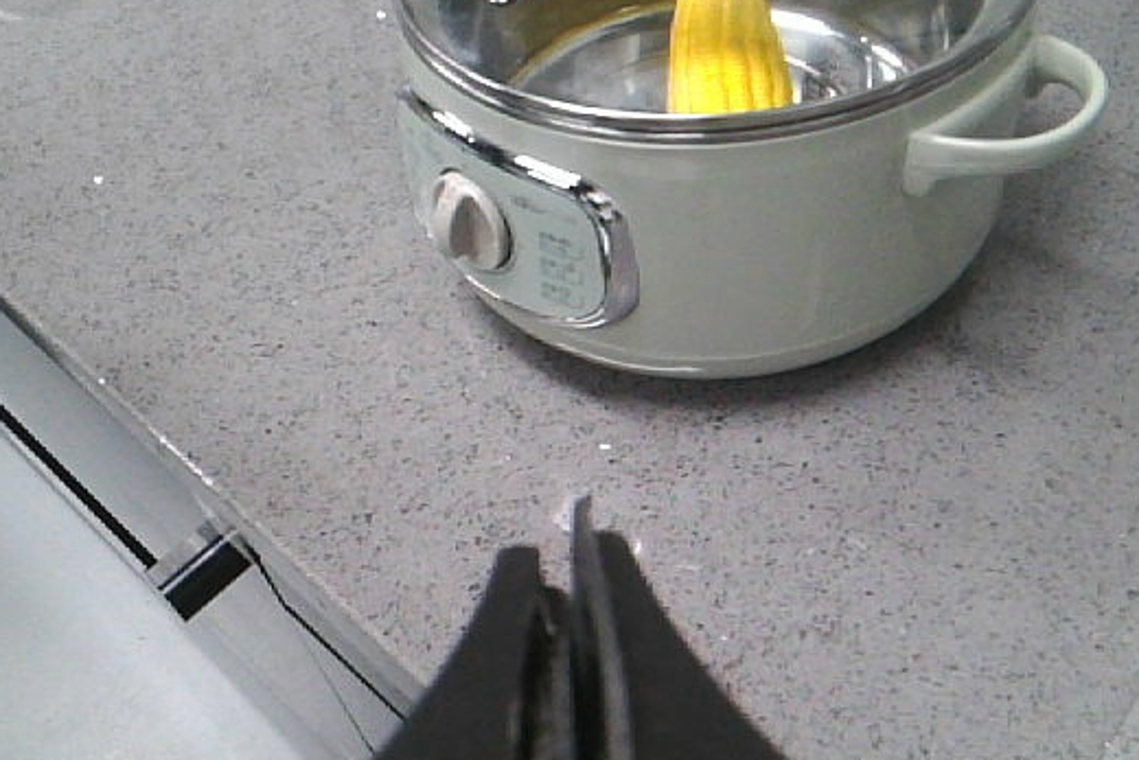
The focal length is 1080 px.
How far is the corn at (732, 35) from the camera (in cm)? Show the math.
Physical span ≈ 4.5 cm
Edges: (671, 35), (778, 35)
Span in pixels = 778 - 671 = 107 px
Depth = focal length × physical span / span in pixels = 1080 × 4.5 / 107 = 45.4 cm
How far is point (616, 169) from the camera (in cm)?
34.5
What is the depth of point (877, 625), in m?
0.36
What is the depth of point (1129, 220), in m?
0.47
